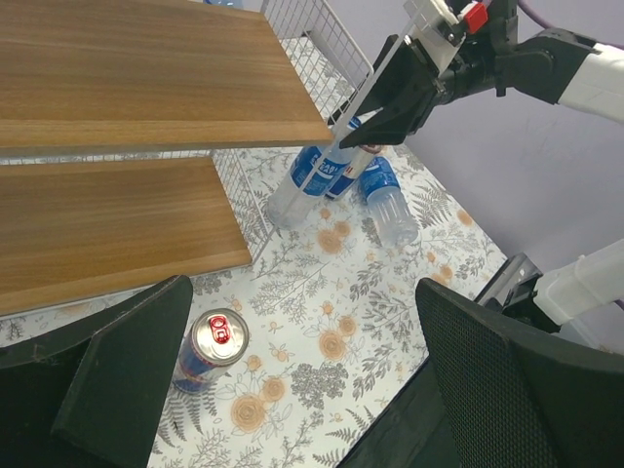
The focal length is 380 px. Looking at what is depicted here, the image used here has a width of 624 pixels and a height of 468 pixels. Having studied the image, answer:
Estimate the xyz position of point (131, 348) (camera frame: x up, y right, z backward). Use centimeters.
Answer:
(-3.0, -4.6, -10.2)

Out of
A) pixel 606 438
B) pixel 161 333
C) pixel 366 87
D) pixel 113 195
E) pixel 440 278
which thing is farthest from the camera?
pixel 440 278

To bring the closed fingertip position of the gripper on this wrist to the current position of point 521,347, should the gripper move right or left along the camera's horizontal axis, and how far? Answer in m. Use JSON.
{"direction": "right", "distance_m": 0.046}

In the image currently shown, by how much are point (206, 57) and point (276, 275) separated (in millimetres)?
305

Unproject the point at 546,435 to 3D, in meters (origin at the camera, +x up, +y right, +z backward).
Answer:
(-0.035, 0.043, -0.067)

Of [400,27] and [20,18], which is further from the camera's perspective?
[400,27]

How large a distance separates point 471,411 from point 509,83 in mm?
411

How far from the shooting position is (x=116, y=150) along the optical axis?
258 millimetres

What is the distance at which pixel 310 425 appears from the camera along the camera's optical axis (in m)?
0.459

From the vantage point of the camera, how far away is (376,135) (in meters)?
0.452

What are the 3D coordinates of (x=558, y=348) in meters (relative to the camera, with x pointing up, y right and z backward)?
(-0.023, 0.052, -0.078)

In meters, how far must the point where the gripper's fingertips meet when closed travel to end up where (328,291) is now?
0.429

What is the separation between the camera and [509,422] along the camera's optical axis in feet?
0.261

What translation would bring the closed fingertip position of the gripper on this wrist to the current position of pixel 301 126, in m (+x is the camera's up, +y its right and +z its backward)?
(0.116, -0.001, -0.188)

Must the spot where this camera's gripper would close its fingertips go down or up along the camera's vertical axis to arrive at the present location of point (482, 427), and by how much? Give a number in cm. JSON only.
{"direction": "down", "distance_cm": 2.8}

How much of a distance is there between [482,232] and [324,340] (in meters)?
0.487

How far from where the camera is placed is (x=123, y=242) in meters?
0.466

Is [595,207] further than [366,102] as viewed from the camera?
Yes

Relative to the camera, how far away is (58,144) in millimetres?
236

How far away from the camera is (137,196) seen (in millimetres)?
508

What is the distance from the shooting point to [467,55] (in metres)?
0.412

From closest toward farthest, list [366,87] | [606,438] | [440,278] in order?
[606,438], [366,87], [440,278]

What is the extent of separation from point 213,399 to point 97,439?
37.4 cm

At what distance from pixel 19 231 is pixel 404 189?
642mm

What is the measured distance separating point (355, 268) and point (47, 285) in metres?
0.417

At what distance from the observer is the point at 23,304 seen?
0.389m

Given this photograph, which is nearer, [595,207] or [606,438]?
[606,438]
